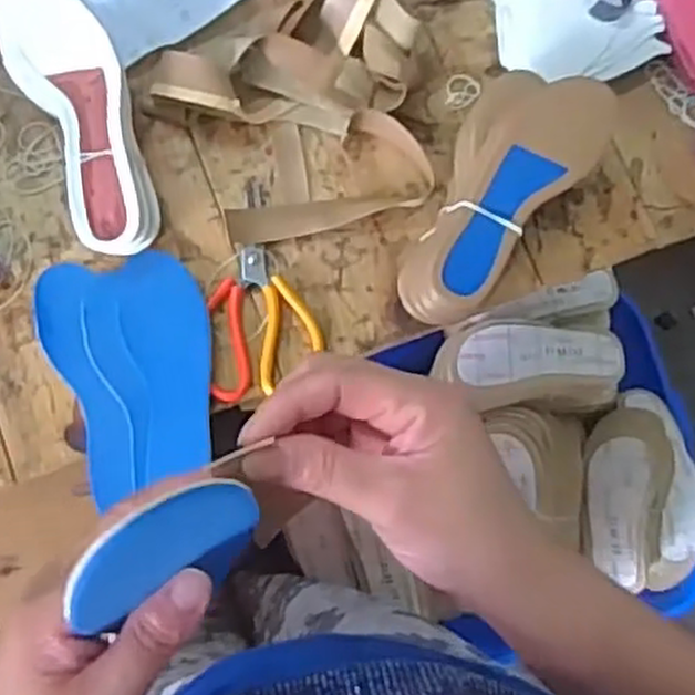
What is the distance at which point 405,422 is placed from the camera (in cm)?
33.3

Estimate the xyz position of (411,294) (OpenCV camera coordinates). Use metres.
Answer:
(0.051, -0.043, 0.712)

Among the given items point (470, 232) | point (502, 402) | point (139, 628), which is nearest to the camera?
point (139, 628)

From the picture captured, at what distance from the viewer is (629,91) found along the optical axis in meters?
0.85

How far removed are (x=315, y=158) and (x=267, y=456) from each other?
0.51 m

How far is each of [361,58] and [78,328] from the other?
0.35m

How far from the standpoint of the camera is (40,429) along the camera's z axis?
725 millimetres

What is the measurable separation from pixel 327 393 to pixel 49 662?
0.14 metres

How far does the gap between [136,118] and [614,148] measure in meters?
0.45

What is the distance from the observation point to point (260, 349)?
2.464 feet

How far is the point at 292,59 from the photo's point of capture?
0.79 m

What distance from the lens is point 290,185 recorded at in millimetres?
787

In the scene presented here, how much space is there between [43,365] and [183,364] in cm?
12.3

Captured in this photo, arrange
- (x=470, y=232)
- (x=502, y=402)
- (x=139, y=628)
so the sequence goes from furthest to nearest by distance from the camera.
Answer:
(x=502, y=402)
(x=470, y=232)
(x=139, y=628)

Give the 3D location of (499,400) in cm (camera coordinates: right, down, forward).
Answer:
(19.6, 6.7, 115.2)

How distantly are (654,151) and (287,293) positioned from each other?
37.4 centimetres

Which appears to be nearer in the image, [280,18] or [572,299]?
[280,18]

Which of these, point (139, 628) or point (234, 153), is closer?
point (139, 628)

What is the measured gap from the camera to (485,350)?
45.43 inches

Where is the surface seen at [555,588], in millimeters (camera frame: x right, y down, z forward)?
(82, 96, 357)

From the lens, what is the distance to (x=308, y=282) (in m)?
0.77

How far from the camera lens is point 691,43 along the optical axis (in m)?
0.82

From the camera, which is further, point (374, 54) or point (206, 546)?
point (374, 54)
